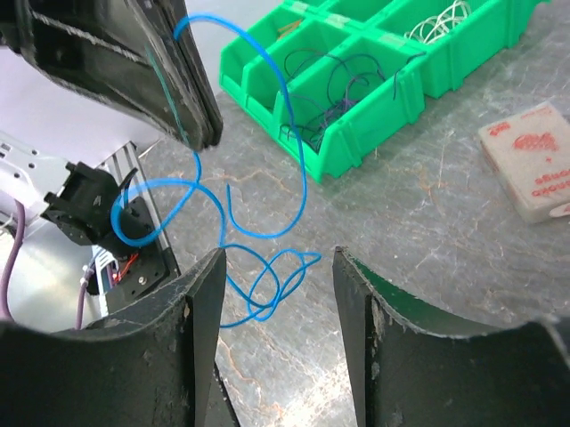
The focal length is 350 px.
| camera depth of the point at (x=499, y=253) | 309mm |
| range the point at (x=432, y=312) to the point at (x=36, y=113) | 776mm |
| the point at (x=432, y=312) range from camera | 80mm |
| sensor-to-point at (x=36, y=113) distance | 640mm |
